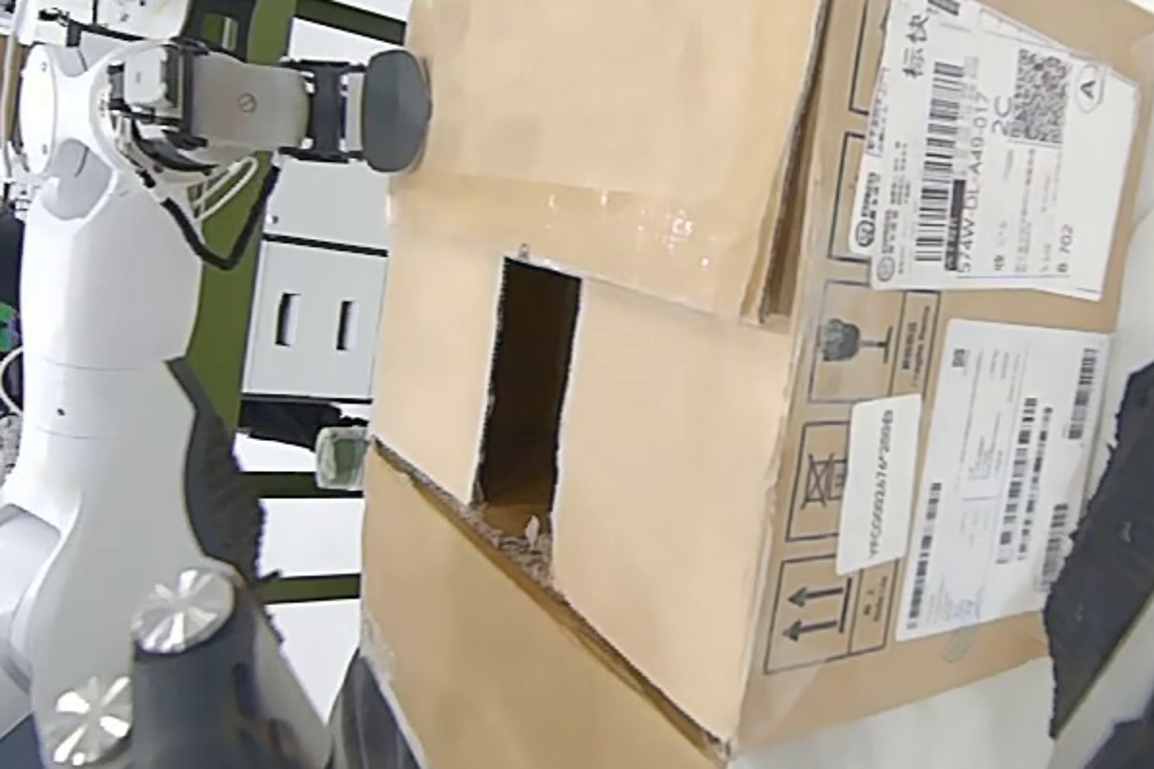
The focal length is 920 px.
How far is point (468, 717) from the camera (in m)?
0.368
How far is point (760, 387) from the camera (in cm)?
24.1
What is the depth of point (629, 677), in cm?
28.7
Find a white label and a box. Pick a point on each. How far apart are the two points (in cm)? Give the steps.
White label: at (1017, 393), depth: about 29.3 cm
Box: at (768, 201), depth: about 23.6 cm
Difference in the image plane: about 10.0 cm
Depth difference = 29.3 - 23.6 = 5.7 cm
Total distance = sqrt(difference in the image plane^2 + depth difference^2) = sqrt(10.0^2 + 5.7^2) = 11.5 cm
